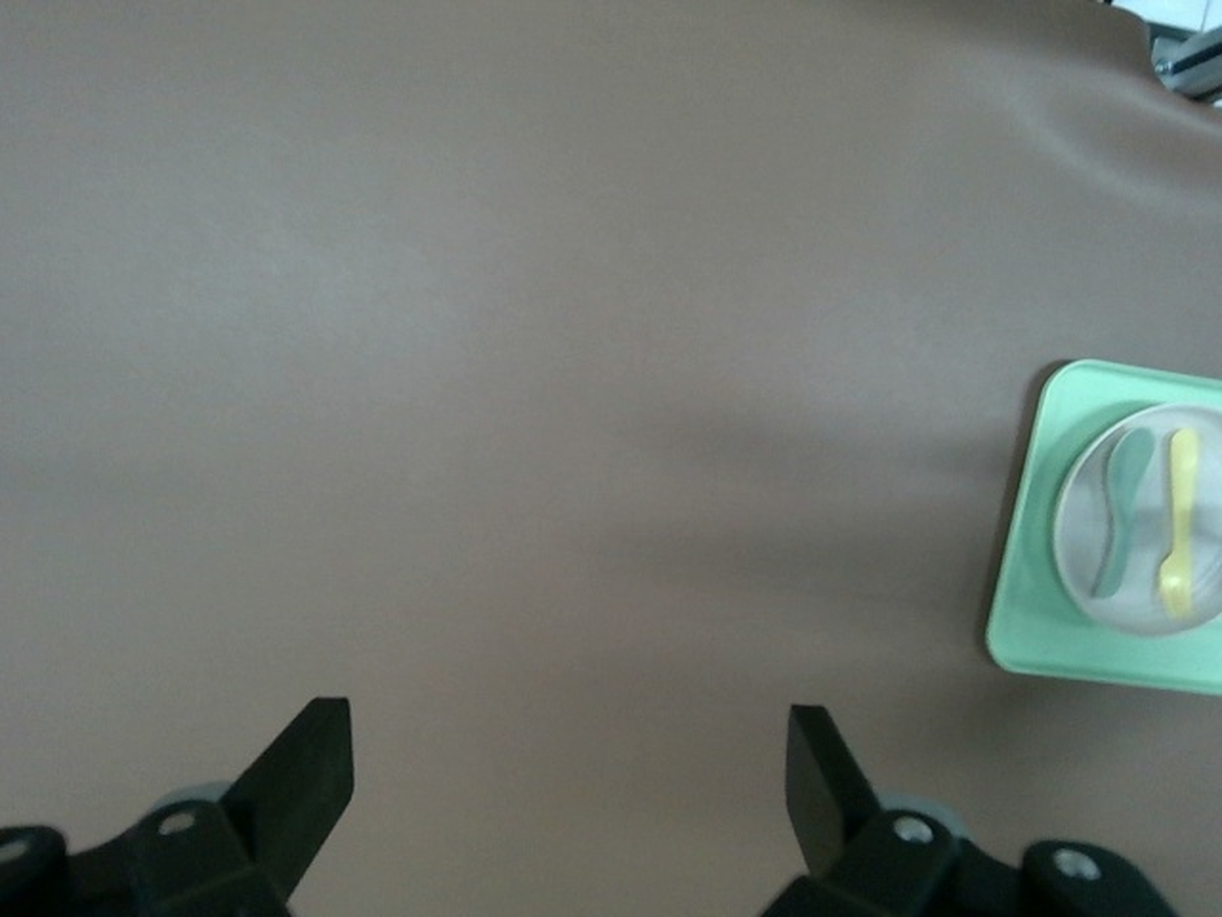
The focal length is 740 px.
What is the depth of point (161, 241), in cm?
51.8
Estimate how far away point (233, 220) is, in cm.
52.1
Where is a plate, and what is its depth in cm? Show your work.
Location: (1135, 610)
Opposite edges: (1137, 413), (1137, 633)
Span in the image = 633 − 413 = 220 px
Actual span ≈ 18.5 cm
Depth = focal length × actual span / span in the image = 740 × 18.5 / 220 = 62.2 cm
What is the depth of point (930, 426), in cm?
59.6
